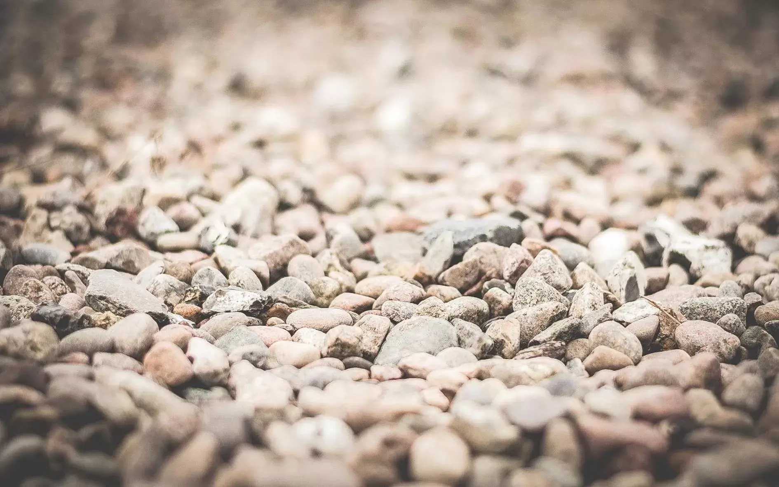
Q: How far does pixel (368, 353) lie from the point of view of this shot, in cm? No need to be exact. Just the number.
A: 30
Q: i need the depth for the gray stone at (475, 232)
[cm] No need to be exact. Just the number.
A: 36
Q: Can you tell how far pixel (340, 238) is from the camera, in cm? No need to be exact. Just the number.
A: 38
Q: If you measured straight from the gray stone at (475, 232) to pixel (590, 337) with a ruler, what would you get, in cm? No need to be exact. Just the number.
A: 10
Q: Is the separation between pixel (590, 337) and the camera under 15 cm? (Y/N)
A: N
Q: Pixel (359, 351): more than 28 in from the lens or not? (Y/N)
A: N
